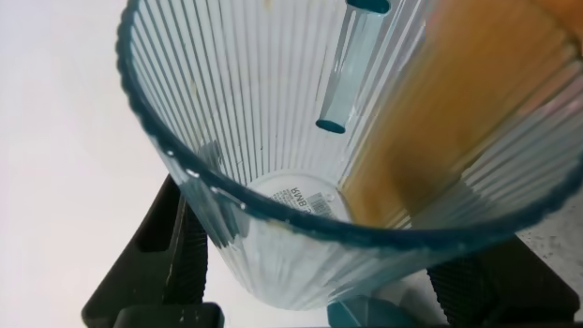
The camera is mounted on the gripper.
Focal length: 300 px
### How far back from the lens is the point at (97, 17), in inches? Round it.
Estimated at 12 inches.

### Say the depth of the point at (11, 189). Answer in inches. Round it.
The point at (11, 189) sits about 13 inches away.

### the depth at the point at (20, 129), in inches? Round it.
I'd estimate 13 inches.

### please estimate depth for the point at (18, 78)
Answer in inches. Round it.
It's about 12 inches away.

